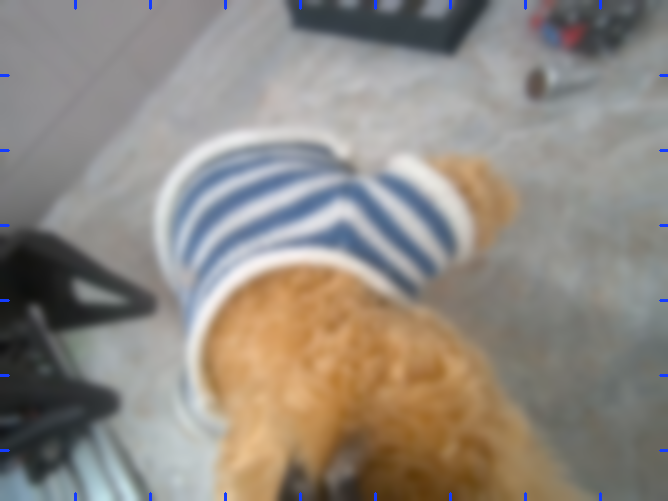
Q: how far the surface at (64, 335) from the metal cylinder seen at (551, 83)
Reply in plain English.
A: My estimate is 57.2 cm.
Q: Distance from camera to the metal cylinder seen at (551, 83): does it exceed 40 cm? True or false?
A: False
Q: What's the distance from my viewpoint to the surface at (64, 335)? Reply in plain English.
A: It's about 36.2 cm away.
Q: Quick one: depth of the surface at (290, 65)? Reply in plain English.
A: 45.4 cm.
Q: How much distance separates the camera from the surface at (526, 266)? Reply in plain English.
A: It's about 26.4 cm away.
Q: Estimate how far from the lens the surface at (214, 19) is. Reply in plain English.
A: The depth is 62.9 cm.
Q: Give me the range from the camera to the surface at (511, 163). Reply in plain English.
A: Roughly 30.5 cm from the viewpoint.
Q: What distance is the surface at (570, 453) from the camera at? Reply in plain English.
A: Roughly 20.8 cm from the viewpoint.
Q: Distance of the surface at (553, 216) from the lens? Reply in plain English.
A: It's roughly 27.5 cm from the lens.
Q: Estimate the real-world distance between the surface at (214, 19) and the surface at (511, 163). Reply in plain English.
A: I get 61.4 cm.
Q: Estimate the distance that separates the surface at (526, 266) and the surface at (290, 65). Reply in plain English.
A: Around 38.0 cm.
